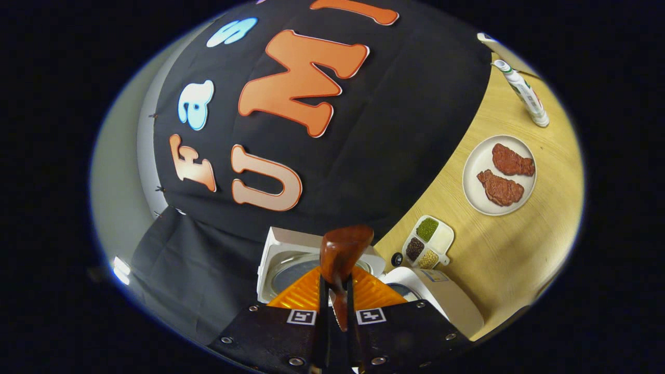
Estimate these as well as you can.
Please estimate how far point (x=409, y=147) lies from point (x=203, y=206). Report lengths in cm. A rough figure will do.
roughly 92 centimeters
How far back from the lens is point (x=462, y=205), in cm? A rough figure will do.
roughly 34 centimeters
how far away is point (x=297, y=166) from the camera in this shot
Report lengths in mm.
roughly 538 millimeters
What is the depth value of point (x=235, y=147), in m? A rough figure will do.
roughly 0.49 meters
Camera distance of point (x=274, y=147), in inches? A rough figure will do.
roughly 20 inches
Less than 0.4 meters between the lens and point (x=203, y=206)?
no
